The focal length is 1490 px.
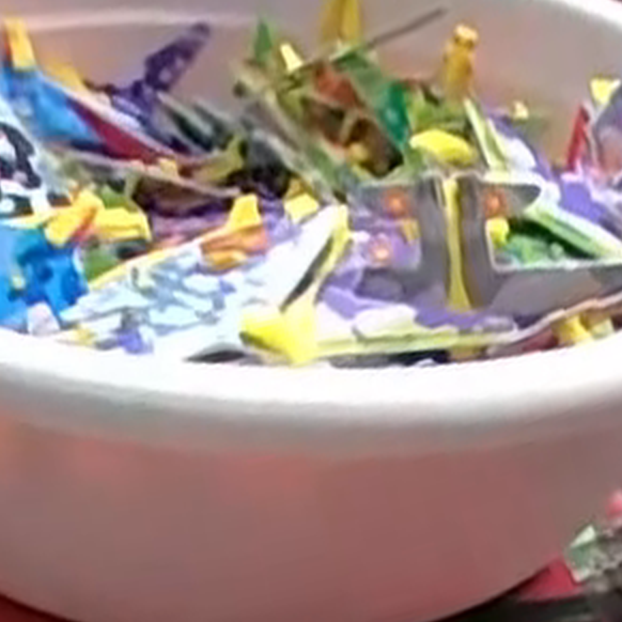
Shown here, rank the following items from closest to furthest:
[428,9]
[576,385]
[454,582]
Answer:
1. [576,385]
2. [454,582]
3. [428,9]

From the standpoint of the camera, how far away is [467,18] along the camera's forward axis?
519 millimetres

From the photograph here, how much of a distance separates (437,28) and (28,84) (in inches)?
5.52

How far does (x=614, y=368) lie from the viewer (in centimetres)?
30.9

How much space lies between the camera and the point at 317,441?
28.6 centimetres

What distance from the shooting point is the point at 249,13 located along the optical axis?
0.56 meters

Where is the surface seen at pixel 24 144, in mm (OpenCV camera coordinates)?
(-86, -50, 453)

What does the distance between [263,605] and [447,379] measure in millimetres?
88

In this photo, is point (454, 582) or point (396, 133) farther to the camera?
point (396, 133)

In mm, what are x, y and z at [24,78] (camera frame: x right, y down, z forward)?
(-97, -79, 515)

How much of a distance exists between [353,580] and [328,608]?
15mm

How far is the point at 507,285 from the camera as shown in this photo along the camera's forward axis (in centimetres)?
35.8

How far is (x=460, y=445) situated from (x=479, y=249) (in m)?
0.08

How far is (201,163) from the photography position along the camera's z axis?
20.93 inches

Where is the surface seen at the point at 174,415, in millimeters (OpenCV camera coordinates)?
(-26, 20, 281)

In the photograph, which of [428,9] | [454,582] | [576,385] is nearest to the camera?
[576,385]

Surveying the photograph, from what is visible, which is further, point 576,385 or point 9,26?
point 9,26

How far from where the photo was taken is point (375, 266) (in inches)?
14.25

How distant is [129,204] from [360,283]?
13.4 cm

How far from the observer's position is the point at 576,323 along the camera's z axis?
1.132 feet

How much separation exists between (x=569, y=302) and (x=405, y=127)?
18.2 centimetres

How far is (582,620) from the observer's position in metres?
0.41
